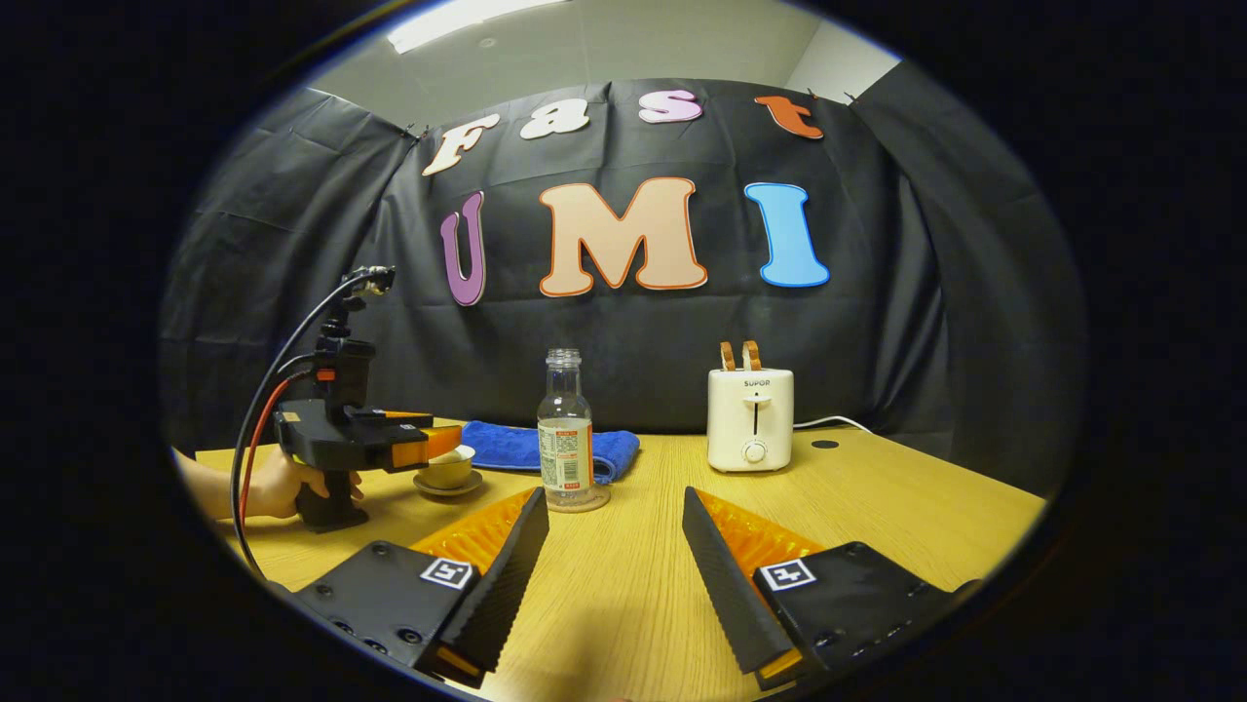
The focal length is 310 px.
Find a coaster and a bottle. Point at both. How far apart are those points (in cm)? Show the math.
Coaster: pixel (473, 484), depth: about 34.3 cm
Bottle: pixel (565, 415), depth: about 33.3 cm
Offset in the image plane: about 17.5 cm
Depth offset = 34.3 - 33.3 = 1.0 cm
Straight-line distance = sqrt(offset in the image plane^2 + depth offset^2) = sqrt(17.5^2 + 1.0^2) = 17.5 cm
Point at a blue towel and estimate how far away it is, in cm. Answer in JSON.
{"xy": [504, 445], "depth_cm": 49.5}
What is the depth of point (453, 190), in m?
0.74
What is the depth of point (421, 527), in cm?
23.8
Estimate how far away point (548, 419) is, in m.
0.33
